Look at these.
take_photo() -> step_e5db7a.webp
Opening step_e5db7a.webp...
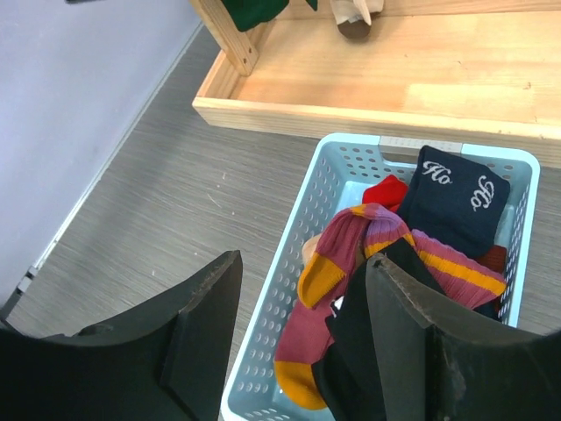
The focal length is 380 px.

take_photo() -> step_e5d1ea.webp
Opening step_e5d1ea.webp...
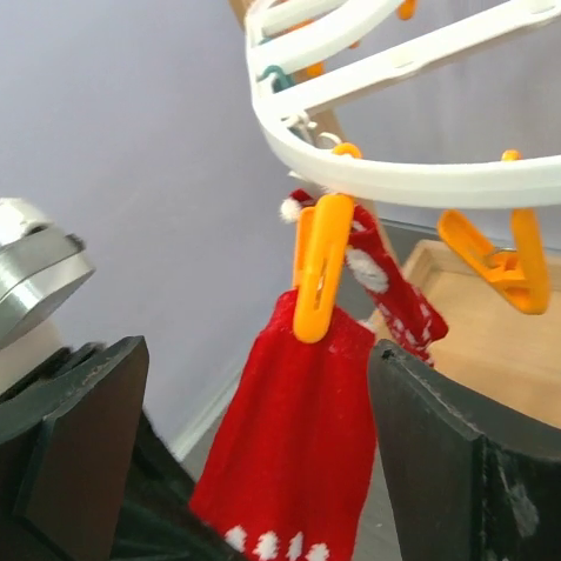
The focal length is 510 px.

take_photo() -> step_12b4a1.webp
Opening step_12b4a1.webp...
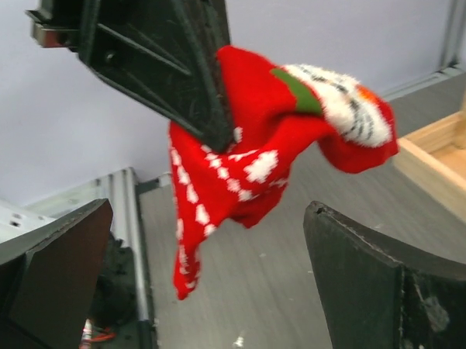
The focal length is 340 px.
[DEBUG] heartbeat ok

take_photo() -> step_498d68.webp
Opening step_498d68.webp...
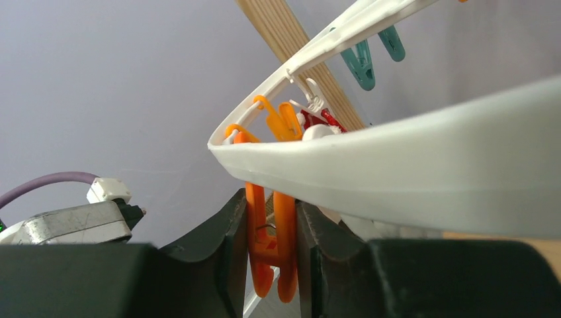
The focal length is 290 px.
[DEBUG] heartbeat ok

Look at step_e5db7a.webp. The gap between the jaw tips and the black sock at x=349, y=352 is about 205mm.
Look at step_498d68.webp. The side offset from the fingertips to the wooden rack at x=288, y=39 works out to 17mm to the right.
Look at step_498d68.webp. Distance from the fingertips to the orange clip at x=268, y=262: 35mm.
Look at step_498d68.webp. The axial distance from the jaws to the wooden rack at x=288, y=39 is 254mm.
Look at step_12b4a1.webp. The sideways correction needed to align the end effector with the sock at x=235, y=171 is 13mm to the right.
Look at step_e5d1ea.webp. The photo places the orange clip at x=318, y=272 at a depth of 201mm.
